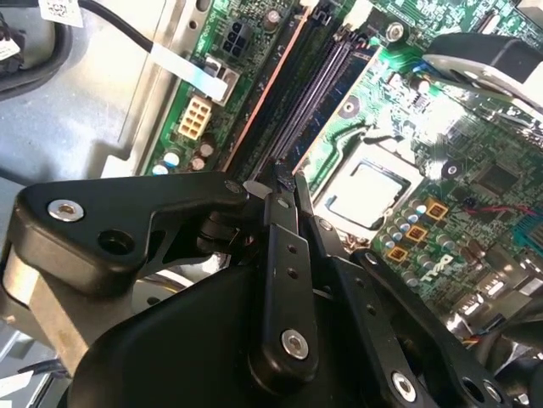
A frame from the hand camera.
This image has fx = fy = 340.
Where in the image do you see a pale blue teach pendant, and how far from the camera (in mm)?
not in frame
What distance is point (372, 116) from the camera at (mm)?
177
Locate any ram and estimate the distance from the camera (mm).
(315, 100), 164 millimetres
